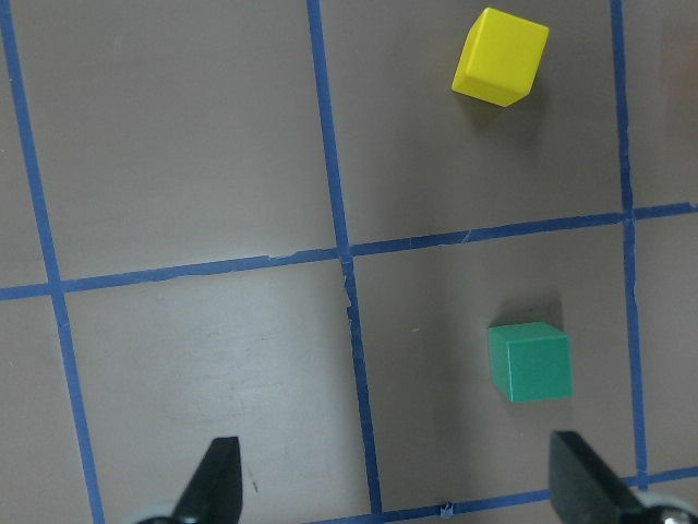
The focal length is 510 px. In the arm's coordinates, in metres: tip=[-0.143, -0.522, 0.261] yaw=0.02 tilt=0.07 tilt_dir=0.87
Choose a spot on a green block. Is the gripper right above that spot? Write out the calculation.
Green block: pixel (529, 354)
Spot straight below the gripper: (354, 311)
Error right in the image ≈ 0.132 m
Error up in the image ≈ -0.029 m
Image right, in the arm's axes = (cos(yaw), sin(yaw)) = (cos(0.02), sin(0.02)) = (1.000, 0.020)
Image up, in the arm's axes = (-sin(yaw), cos(yaw)) = (-0.020, 1.000)
Move = error right × image right + error up × image up = 0.132 × (1.000, 0.020) + (-0.029) × (-0.020, 1.000) = (0.133, -0.026) m
Goal = tip + move = (-0.143, -0.522) + (0.133, -0.026) = (-0.010, -0.548) m
Length of the move = √(0.133² + (-0.026)²) = 0.136 m
Lined up (within 0.02 m)? 0.136 ≥ 0.02, so no
